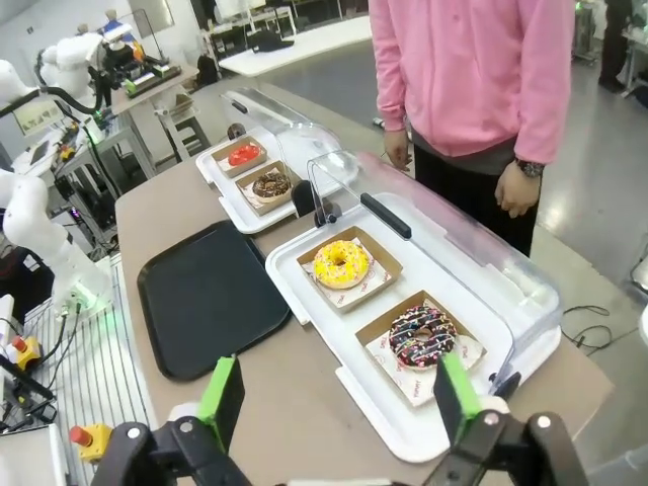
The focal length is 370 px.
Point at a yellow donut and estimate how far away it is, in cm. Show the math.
Location: (340, 260)
Endpoints: (314, 264), (369, 264)
Size in the image = 369 − 314 = 55 px
Physical size ≈ 9.2 cm
Distance from the camera = focal length × physical size ÷ size in the image = 370 × 9.2 ÷ 55 = 61.9 cm
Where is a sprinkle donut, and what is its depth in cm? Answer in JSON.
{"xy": [421, 334], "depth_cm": 47.8}
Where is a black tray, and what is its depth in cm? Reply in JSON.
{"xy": [213, 303], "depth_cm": 65.7}
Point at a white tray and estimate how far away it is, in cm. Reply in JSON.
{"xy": [412, 432], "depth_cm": 41.9}
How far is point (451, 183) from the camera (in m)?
0.794
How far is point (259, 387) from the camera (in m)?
0.519
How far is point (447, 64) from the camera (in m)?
0.545
